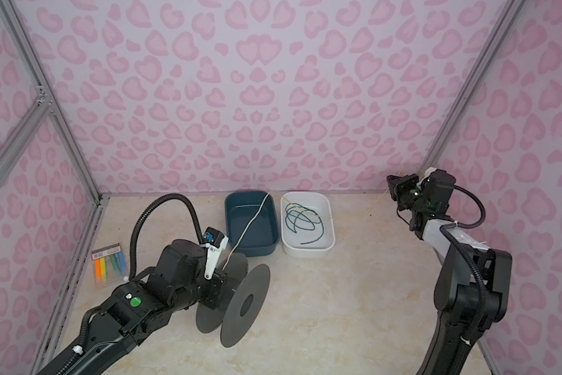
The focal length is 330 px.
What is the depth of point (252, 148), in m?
1.121
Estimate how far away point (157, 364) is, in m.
0.853
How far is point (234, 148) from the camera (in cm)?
112.2
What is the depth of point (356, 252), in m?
1.076
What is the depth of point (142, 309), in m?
0.486
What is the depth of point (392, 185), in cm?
91.5
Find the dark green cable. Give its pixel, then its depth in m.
(321, 219), 1.150 m
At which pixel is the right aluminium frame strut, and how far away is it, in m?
(441, 144), 1.078 m
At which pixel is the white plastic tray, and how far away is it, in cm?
(307, 227), 112.0 cm
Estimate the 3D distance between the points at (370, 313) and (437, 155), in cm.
58.4
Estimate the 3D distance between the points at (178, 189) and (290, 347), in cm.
69.5
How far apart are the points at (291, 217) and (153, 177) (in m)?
0.519
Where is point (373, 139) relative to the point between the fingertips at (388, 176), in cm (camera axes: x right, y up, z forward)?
-0.6, 13.4, 9.9
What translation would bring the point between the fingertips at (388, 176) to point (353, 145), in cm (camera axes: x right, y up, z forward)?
-6.5, 11.9, 11.4
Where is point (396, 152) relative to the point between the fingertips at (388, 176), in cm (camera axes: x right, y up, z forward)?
8.8, 10.2, 13.2
